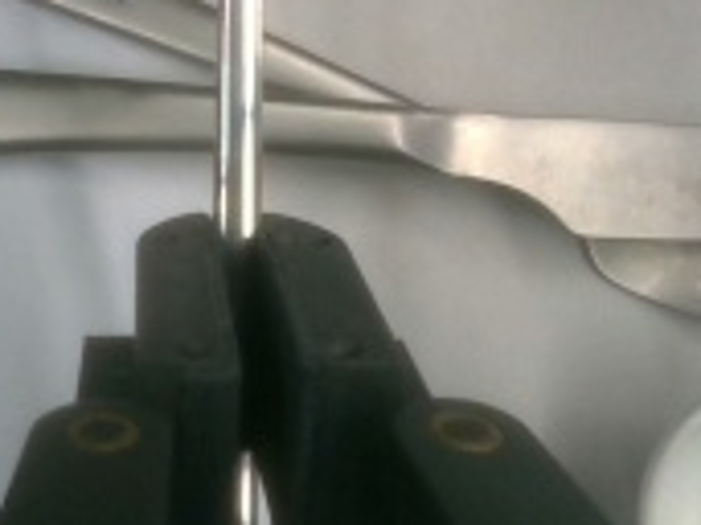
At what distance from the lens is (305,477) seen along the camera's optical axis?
7.6 centimetres

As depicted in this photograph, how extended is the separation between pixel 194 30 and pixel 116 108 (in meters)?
0.022

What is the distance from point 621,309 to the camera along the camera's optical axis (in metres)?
0.182

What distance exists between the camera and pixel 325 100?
156 mm

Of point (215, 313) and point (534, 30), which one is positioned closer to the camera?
point (215, 313)

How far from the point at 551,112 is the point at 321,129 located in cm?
4.8

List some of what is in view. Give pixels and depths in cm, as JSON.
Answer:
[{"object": "knife", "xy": [432, 145], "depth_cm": 15.8}]

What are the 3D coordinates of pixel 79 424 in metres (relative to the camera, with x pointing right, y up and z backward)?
(-0.021, -0.013, -0.068)

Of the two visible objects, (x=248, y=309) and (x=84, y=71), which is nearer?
(x=248, y=309)

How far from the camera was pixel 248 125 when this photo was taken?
99 mm

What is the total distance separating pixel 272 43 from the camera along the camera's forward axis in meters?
0.162

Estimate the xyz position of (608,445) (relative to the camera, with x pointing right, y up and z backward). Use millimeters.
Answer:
(46, -34, -181)

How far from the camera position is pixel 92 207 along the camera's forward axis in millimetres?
154

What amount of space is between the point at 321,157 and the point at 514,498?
4.20 inches

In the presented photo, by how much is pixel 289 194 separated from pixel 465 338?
42mm

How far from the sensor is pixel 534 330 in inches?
6.97

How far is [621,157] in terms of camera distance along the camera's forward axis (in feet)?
0.546

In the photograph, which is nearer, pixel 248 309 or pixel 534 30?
pixel 248 309
